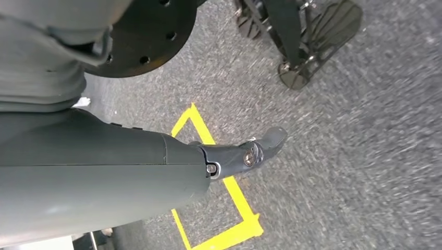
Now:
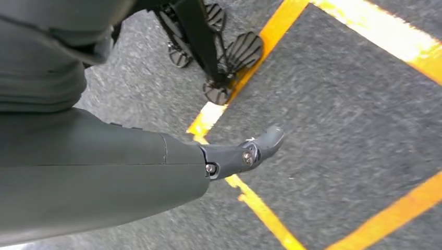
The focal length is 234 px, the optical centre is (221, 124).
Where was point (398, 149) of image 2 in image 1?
out of view
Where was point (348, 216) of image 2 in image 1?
out of view
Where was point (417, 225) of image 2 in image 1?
out of view
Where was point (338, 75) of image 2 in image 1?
out of view
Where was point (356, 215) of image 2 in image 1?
out of view
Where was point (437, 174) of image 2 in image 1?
out of view
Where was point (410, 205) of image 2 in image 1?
out of view
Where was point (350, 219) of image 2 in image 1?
out of view
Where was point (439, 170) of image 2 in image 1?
out of view
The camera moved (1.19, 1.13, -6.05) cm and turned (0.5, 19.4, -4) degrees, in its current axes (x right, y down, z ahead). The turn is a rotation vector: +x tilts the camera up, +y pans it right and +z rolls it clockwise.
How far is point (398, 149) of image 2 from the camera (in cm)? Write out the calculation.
Match in image 1: out of view, so can't triangulate
Depth ≈ 54.0 cm
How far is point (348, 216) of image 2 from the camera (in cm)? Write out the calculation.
Match in image 1: out of view, so can't triangulate
Depth ≈ 58.9 cm
